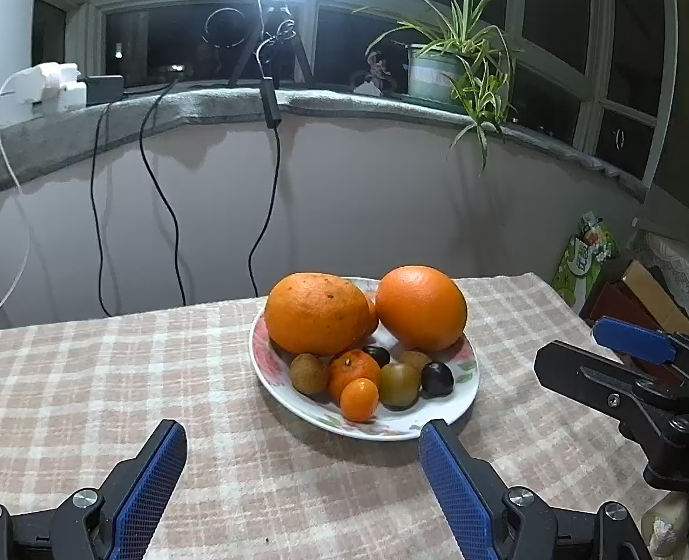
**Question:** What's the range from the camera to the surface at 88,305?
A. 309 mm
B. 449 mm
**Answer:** B

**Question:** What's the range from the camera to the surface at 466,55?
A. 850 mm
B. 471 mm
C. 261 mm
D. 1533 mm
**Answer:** B

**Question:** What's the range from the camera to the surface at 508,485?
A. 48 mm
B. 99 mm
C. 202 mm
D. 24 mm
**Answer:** C

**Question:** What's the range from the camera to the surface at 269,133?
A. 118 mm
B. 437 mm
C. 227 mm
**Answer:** B

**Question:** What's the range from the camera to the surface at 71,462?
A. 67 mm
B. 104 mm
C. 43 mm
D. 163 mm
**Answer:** D

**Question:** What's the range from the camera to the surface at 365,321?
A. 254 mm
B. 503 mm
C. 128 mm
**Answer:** A

